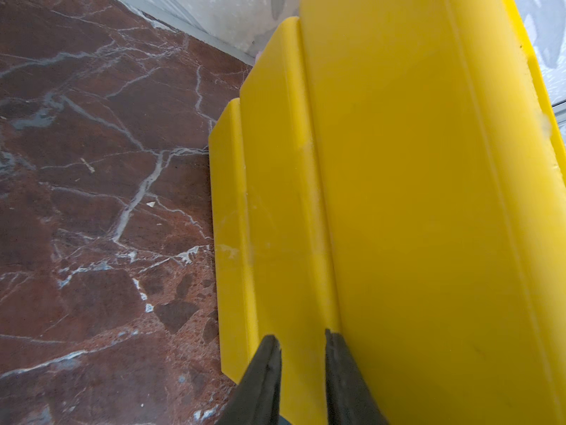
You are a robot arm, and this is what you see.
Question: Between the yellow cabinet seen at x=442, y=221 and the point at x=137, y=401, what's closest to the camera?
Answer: yellow cabinet seen at x=442, y=221

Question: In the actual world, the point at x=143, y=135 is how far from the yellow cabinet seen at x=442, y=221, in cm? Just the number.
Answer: 23.9

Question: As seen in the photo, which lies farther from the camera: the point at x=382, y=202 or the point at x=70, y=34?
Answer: point at x=70, y=34

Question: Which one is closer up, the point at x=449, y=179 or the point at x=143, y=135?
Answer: point at x=449, y=179

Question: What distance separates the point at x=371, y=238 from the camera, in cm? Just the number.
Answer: 8.6

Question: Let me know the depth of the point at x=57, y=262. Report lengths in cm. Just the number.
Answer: 17.5

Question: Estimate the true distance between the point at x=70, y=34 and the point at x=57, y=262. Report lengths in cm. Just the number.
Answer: 17.3

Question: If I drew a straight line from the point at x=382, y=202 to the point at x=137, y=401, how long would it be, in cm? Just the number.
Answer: 21.5

